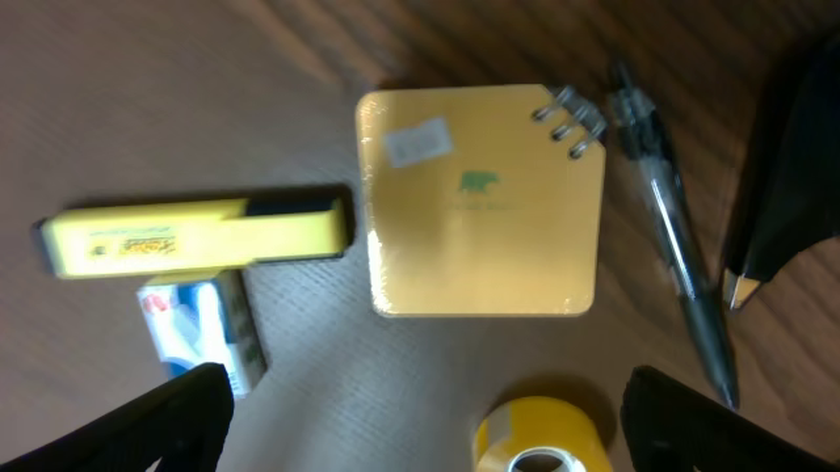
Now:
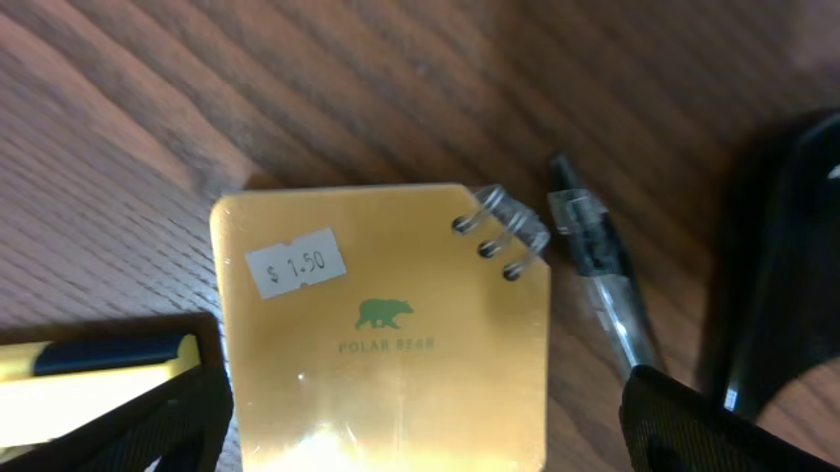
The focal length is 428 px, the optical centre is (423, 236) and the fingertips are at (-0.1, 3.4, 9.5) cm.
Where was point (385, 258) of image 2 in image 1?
[481, 140]
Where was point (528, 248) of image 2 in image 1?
[589, 133]
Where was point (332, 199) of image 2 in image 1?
[444, 95]
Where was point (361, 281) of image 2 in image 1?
[463, 157]
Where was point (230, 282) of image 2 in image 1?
[369, 155]
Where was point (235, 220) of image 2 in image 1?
[374, 110]
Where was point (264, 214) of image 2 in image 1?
[394, 106]
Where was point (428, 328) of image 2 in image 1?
[510, 194]
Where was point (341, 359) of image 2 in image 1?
[446, 216]
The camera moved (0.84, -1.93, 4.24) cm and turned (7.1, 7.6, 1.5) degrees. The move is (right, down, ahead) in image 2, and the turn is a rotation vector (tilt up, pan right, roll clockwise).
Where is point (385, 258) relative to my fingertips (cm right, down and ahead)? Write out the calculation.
Same point in image 1: (481, 140)
Lens distortion: small
With the camera's turn undone = (481, 140) rotated by (-7.1, -7.6, -1.5) degrees = (421, 194)
Parallax in y = 194 - 258 = -64 px
Pixels from centre = 194 - 236 = -42 px
Depth = (focal length · move down - pixels from centre · move ahead) / parallax = (428 · (-1.93) - (-42) · 4.24) / (-64) = (-826.04 - (-178.08)) / (-64) = -647.96 / (-64) = 10.1 cm
Right of the camera = (x - centre x) · depth / focal length = (385 - 423) · 10.1 / 428 = -0.9 cm
Down from the camera = (y - centre y) · depth / focal length = (258 - 236) · 10.1 / 428 = 0.5 cm
Offset = (right, down, depth) - fingertips = (-0.9, 0.5, 10.1) - (-0.1, 3.4, 9.5) = (-0.8, -2.9, 0.6) cm
Between the fingers? no
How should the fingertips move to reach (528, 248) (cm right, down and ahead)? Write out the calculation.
Same point in image 1: (589, 133)
Lens distortion: small
With the camera's turn undone = (589, 133) rotated by (-7.1, -7.6, -1.5) degrees = (522, 187)
Parallax in y = 187 - 248 = -61 px
Pixels from centre = 187 - 236 = -49 px
Depth = (focal length · move down - pixels from centre · move ahead) / parallax = (428 · (-1.93) - (-49) · 4.24) / (-61) = (-826.04 - (-207.76)) / (-61) = -618.28 / (-61) = 10.1 cm
Right of the camera = (x - centre x) · depth / focal length = (528 - 423) · 10.1 / 428 = 2.5 cm
Down from the camera = (y - centre y) · depth / focal length = (248 - 236) · 10.1 / 428 = 0.3 cm
Offset = (right, down, depth) - fingertips = (2.5, 0.3, 10.1) - (-0.1, 3.4, 9.5) = (2.6, -3.1, 0.6) cm
Between the fingers? no
